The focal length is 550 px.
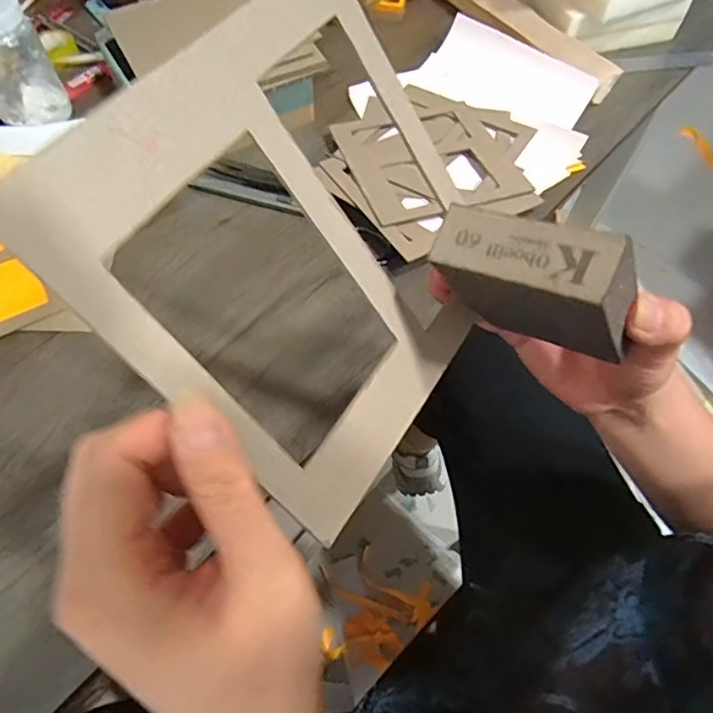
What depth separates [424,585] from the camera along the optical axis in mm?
1076

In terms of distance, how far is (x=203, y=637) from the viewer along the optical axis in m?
0.159

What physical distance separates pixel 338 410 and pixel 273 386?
0.060 meters

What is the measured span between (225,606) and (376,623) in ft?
3.181

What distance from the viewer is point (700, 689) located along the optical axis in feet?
0.740

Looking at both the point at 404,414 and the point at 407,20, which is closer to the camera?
the point at 404,414

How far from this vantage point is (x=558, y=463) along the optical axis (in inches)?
21.06

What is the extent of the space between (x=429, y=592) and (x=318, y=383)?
0.750 meters

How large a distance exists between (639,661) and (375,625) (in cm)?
85.0

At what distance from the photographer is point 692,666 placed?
0.238 metres

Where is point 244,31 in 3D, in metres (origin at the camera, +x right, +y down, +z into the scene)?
(-0.039, -0.114, 0.190)

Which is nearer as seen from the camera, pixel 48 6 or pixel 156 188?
pixel 156 188

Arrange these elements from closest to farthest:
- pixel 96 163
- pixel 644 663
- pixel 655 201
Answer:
1. pixel 96 163
2. pixel 644 663
3. pixel 655 201

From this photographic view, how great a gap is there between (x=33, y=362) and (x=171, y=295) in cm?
13.3

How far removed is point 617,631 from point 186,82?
315 millimetres

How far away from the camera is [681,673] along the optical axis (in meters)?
0.241

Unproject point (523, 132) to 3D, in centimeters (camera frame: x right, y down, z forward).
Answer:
(19.2, -25.9, 63.2)

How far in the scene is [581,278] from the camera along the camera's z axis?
0.188 m

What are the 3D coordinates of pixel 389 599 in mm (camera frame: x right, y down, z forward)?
(63, 462, 1059)

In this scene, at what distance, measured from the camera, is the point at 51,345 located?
49.1cm

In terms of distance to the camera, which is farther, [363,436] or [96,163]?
[363,436]

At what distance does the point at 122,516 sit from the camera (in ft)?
0.537

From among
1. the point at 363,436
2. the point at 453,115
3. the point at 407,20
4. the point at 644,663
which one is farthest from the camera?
the point at 407,20
